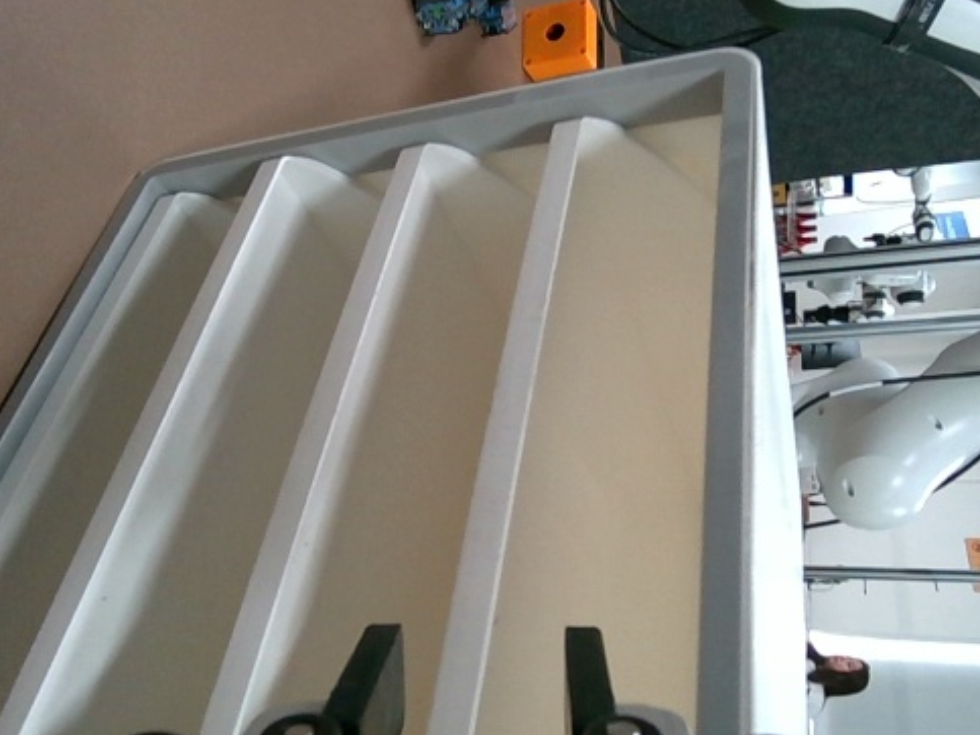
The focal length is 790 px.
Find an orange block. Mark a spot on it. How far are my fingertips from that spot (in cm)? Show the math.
Where the fingertips would meet: pixel (482, 698), depth: about 16.4 cm
Orange block: pixel (561, 39), depth: about 84.9 cm
Forward = object depth - fingertip depth = 84.9 - 16.4 = 68.5 cm
Right of the fingertips: about 4.2 cm
Down from the fingertips: about -45.3 cm
Distance = sqrt(forward^2 + right^2 + down^2) = sqrt(68.5^2 + 4.2^2 + (-45.3)^2) = 82.2 cm
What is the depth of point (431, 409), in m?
0.267
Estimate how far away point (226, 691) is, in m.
0.208
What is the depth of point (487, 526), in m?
0.215
